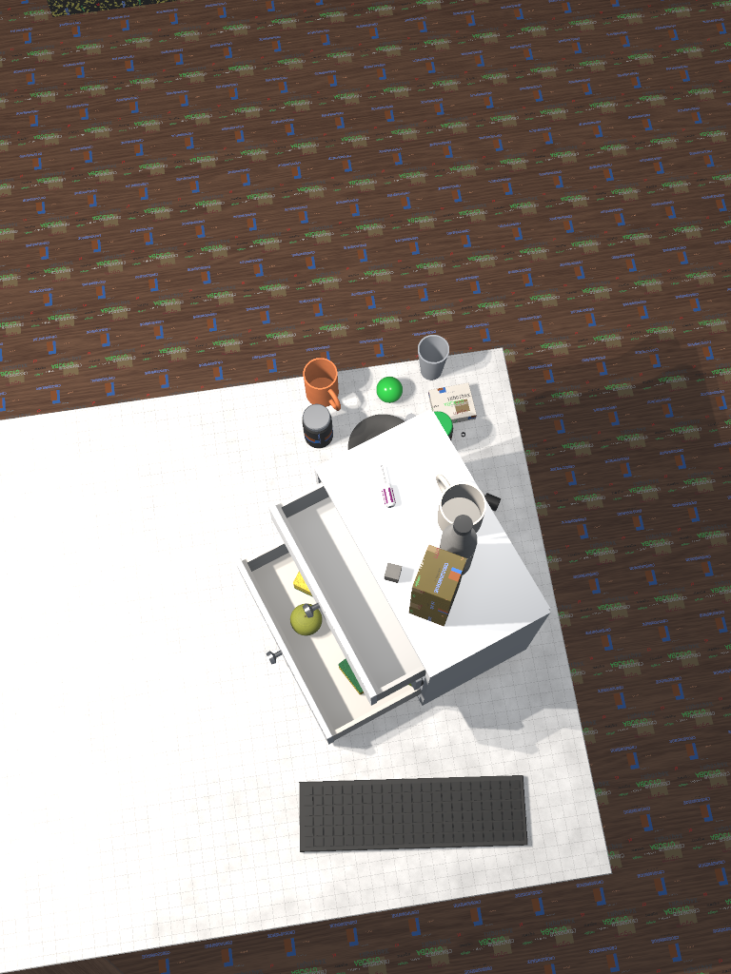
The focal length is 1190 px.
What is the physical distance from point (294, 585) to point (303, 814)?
445 mm

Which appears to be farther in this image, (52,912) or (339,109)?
(339,109)

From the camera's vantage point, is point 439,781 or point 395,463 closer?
point 395,463

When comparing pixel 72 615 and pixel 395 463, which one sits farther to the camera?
pixel 72 615

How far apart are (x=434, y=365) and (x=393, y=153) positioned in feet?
4.506

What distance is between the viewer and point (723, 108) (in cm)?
367.2

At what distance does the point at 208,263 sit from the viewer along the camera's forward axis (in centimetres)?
351.8

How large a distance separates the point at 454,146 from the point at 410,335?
649 millimetres

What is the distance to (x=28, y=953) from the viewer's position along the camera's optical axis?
7.311ft

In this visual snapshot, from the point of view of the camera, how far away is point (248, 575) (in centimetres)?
233.8

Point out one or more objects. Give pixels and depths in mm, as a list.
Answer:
- bottle (460, 539): 1911 mm

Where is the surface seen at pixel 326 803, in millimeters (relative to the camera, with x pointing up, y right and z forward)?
(-608, -74, 2293)

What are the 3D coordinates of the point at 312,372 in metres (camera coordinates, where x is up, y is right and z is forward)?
(0.244, -0.112, 2.543)

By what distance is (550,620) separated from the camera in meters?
2.418

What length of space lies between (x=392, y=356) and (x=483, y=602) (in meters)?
1.471

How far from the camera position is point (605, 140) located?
3640mm

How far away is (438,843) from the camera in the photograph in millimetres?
2271

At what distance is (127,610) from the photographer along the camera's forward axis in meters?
2.431
